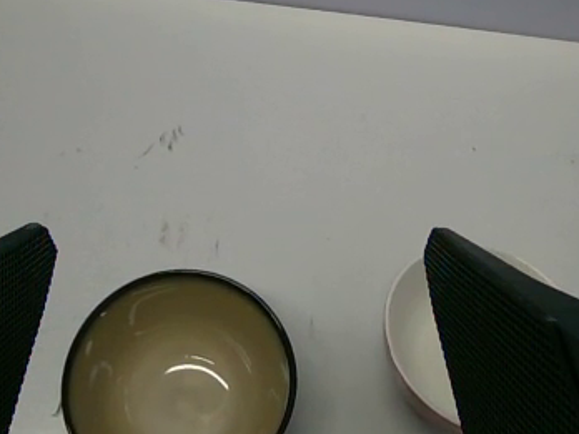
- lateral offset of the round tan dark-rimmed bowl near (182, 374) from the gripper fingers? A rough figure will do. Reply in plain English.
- Roughly 0.04 meters left.
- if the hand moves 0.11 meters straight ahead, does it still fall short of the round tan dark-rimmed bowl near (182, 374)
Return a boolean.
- False
